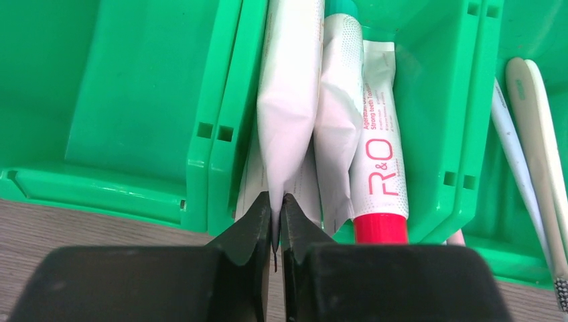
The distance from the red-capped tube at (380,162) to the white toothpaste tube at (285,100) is 0.064 metres.
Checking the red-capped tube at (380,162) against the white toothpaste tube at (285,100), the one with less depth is the white toothpaste tube.
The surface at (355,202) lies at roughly 0.158 metres from the camera.
